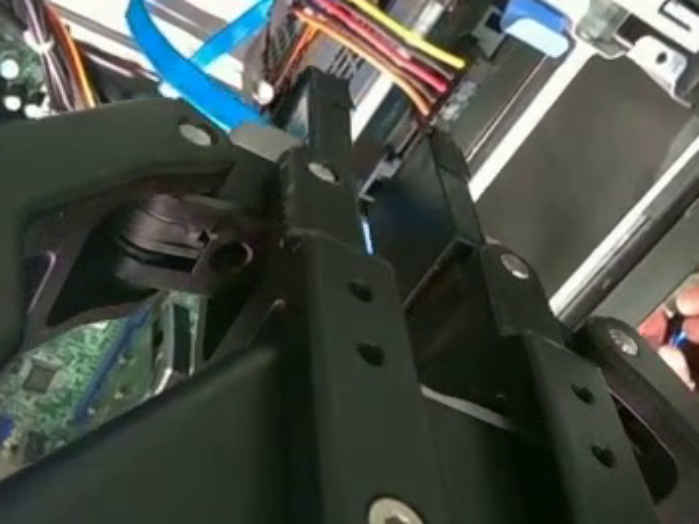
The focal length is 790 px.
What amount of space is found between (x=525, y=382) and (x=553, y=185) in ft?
0.662

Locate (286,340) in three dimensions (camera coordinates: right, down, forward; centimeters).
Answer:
(-0.7, 0.8, 8.7)

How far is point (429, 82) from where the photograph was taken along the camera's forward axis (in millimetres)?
197

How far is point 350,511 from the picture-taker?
0.064 m

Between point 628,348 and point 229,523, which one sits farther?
point 628,348

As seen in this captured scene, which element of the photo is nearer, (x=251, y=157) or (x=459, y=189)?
(x=251, y=157)

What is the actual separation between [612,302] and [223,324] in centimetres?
15.4

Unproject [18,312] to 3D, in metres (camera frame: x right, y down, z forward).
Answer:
(-0.029, 0.004, 0.069)

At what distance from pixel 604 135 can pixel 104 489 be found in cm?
23.7

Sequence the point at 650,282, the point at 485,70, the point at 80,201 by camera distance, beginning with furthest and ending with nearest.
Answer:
1. the point at 650,282
2. the point at 485,70
3. the point at 80,201

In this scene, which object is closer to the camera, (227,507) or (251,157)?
(227,507)

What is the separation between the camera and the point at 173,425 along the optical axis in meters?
0.072

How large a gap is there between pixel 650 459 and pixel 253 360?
59 millimetres

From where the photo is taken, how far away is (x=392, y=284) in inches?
3.76

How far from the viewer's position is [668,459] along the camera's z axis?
10.8cm

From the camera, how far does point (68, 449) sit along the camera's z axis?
6.7 cm

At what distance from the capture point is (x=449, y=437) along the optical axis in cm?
8.9

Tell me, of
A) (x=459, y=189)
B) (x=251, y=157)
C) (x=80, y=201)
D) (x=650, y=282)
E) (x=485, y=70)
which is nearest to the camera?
(x=80, y=201)

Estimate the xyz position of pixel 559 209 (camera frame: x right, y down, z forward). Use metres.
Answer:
(0.073, -0.019, 0.279)

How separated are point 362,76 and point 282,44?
0.248ft

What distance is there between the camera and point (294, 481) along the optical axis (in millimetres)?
70

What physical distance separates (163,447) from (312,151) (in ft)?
0.200

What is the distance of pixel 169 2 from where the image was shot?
33.1cm
